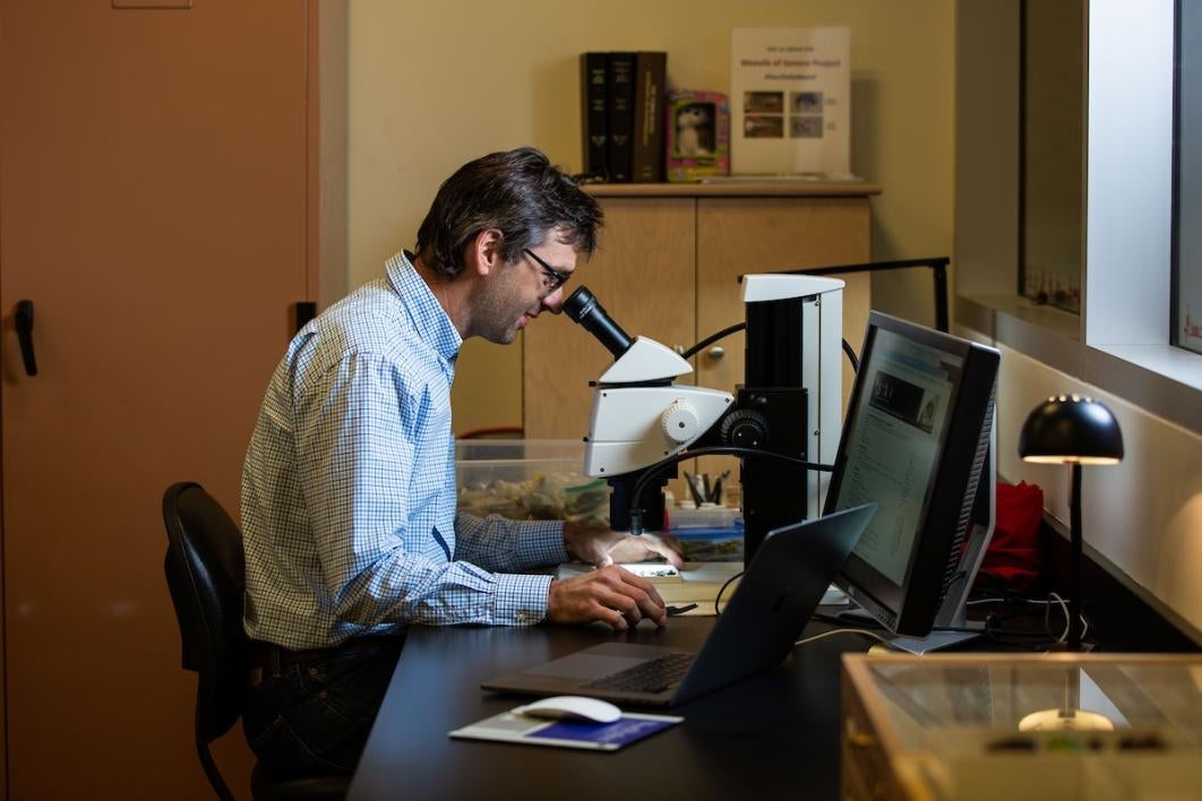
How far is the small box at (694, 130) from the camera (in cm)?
365.6
